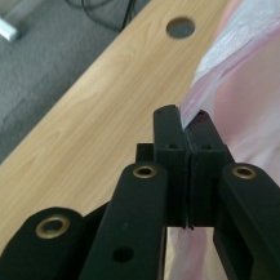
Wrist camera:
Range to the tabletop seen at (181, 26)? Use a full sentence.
The distance from the camera to the tabletop seen at (181, 26) is 463 millimeters.
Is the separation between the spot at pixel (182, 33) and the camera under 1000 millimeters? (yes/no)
Yes.
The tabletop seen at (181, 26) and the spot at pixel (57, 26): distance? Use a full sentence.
The 3D distance between the tabletop seen at (181, 26) and the spot at pixel (57, 26) comes to 1126 millimeters.
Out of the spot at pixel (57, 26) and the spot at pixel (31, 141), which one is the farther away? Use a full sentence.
As for the spot at pixel (57, 26) and the spot at pixel (31, 141), the farther away is the spot at pixel (57, 26).
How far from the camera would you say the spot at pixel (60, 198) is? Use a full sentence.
The range from the camera to the spot at pixel (60, 198) is 396 millimeters.
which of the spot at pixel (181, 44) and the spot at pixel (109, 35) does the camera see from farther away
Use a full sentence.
From the camera's viewpoint, the farther of the spot at pixel (181, 44) and the spot at pixel (109, 35) is the spot at pixel (109, 35).
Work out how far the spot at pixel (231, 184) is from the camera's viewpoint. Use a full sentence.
The estimated depth of the spot at pixel (231, 184) from the camera is 73 millimeters.
